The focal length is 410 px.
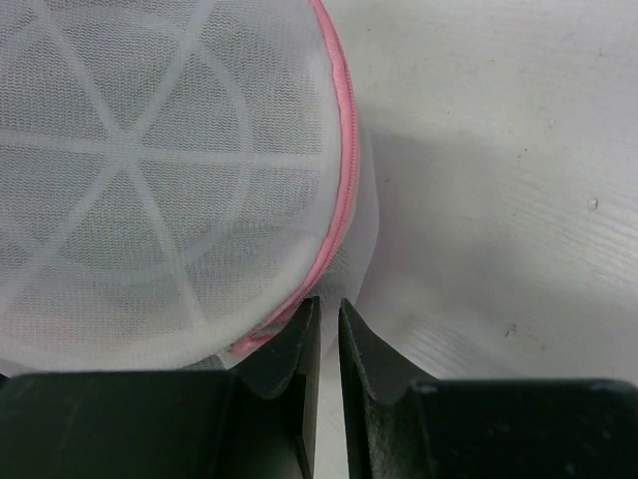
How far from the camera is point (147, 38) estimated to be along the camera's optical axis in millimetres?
123

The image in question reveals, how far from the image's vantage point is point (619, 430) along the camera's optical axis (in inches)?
1.19

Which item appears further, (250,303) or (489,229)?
(489,229)

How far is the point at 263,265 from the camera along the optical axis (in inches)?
5.29

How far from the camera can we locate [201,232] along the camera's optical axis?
0.132 meters

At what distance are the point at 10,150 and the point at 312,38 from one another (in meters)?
0.097

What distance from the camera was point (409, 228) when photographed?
0.723 feet

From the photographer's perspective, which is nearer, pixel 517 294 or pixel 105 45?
pixel 105 45

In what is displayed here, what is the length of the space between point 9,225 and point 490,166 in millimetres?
196

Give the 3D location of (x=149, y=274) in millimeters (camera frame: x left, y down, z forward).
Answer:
(54, 11, 131)

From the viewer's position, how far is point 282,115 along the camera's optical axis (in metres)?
0.131

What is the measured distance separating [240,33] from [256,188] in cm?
4.7

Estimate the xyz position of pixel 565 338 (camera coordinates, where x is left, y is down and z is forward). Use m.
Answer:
(-0.106, 0.043, 0.170)

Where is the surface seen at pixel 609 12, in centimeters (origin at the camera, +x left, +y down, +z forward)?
(-12.8, -9.9, 17.5)

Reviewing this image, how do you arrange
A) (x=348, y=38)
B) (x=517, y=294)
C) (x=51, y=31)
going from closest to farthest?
(x=51, y=31) → (x=517, y=294) → (x=348, y=38)

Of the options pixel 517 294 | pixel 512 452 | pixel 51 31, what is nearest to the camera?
pixel 512 452

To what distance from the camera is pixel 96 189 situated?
0.418ft

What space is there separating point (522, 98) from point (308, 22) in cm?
12.1

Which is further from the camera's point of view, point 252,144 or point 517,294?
point 517,294

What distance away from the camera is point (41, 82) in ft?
0.400

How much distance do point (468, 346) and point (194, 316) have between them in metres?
0.131

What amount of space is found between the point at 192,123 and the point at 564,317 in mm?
167

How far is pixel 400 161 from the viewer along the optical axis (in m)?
0.229
